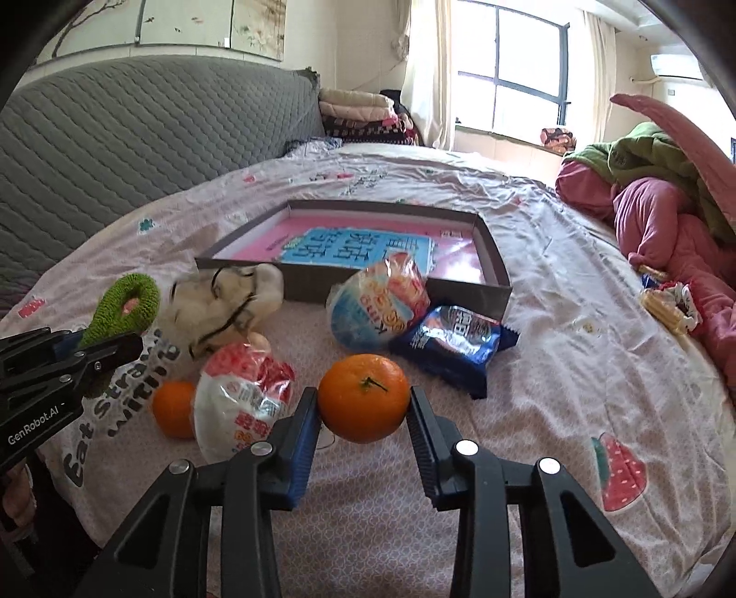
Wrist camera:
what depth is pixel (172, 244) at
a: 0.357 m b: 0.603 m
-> a
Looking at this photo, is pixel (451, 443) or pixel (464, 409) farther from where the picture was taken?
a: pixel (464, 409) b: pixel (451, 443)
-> a
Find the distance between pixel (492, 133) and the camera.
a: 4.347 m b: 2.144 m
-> b
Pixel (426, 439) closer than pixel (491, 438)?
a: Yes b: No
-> a
